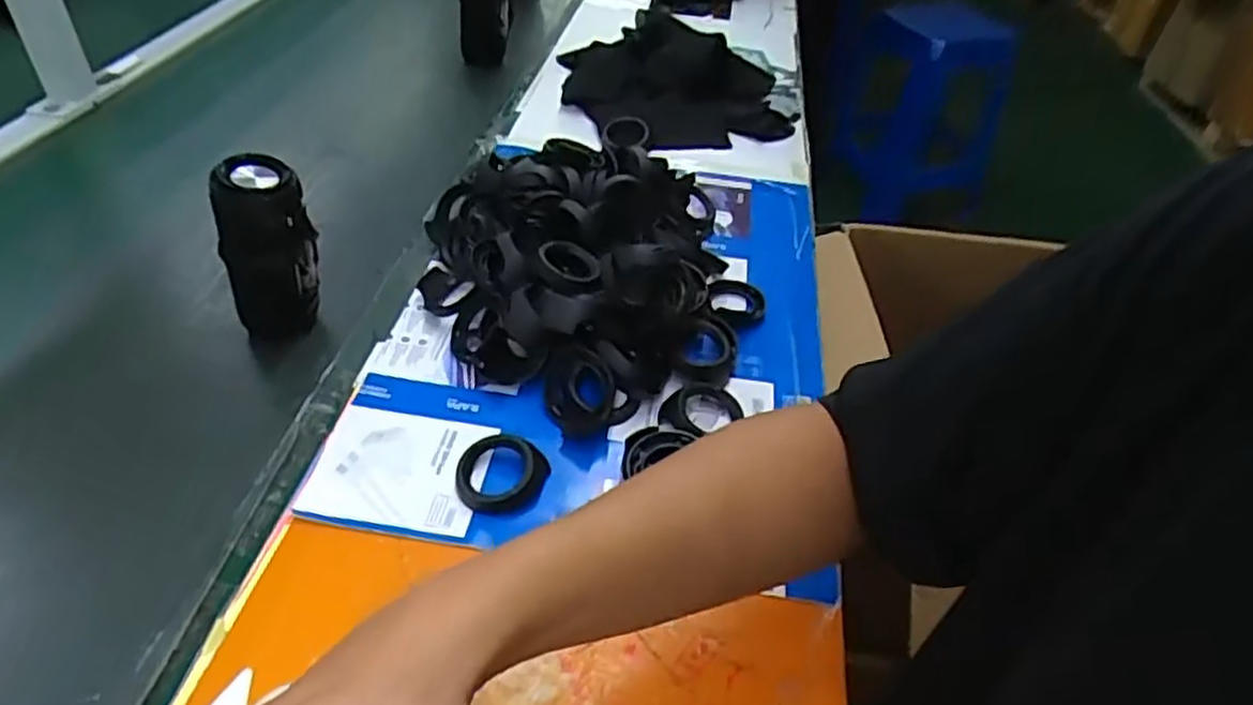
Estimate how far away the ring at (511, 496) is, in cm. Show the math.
Opposite edges: (455, 473), (550, 472)
True size ≈ 6.7 cm
Apparent size = √((550 − 455)² + (473 − 472)²) = 95 px
Focal length ≈ 770 px
Distance from the camera = focal length × true size / apparent size = 770 × 6.7 / 95 = 54.3 cm
